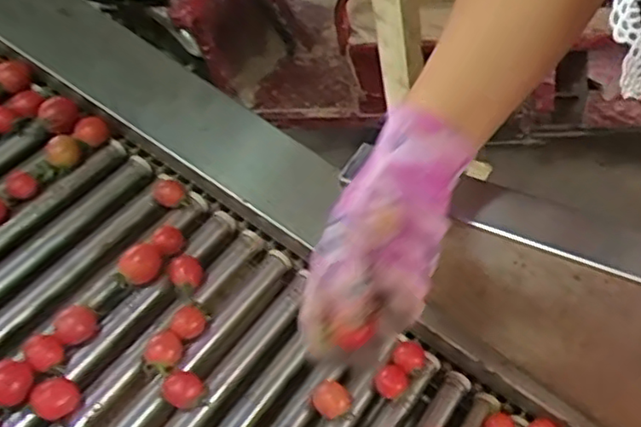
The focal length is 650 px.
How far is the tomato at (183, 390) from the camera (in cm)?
49.8
